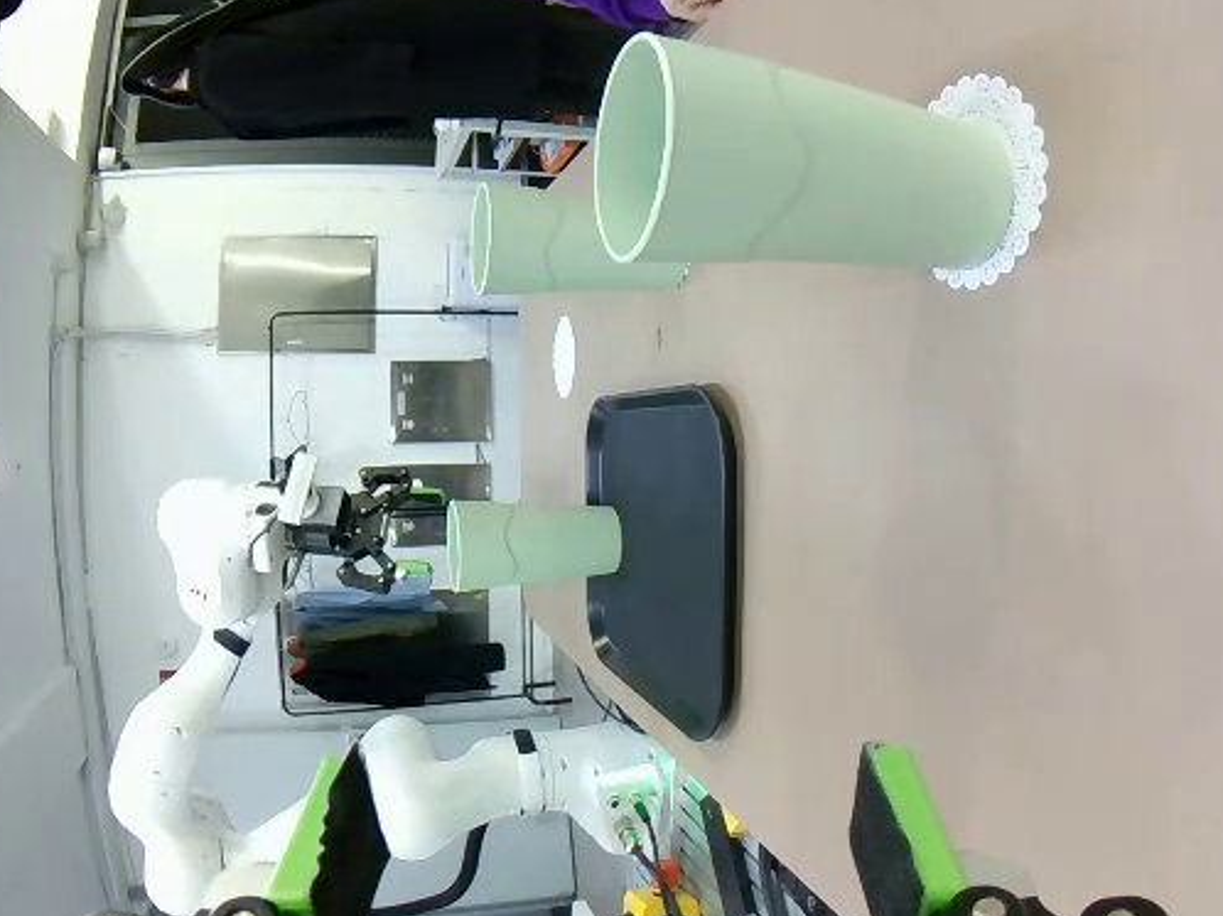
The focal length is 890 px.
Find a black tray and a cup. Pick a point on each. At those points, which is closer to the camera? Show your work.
Black tray: pixel (659, 448), depth: about 73.0 cm
Cup: pixel (730, 155), depth: about 27.8 cm
Compare the depths: 27.8 < 73.0
Closer: cup
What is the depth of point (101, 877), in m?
3.87
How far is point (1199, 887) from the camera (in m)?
0.24
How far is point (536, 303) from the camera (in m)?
1.18
